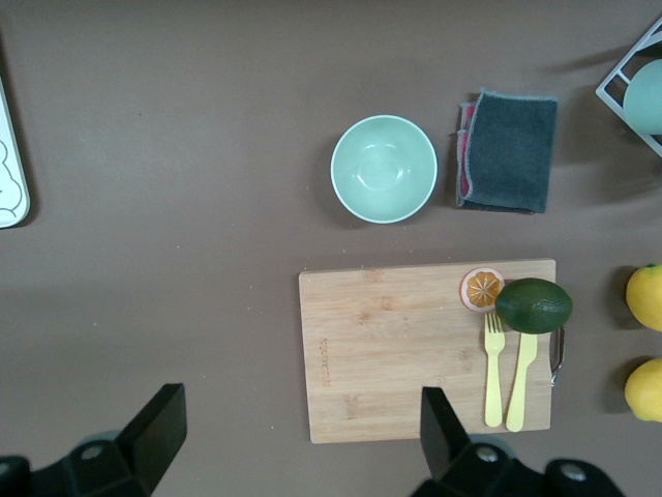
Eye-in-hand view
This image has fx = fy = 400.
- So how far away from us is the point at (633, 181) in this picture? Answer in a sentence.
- The depth at the point at (633, 181) is 50.4 centimetres.
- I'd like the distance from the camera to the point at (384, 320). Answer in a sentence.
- Along the camera's viewing axis, the point at (384, 320) is 51.6 centimetres out.
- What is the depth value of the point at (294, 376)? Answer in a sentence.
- In this image, the depth of the point at (294, 376) is roughly 54.3 centimetres.
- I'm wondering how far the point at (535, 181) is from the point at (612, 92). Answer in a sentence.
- The distance of the point at (612, 92) from the point at (535, 181) is about 14.3 centimetres.
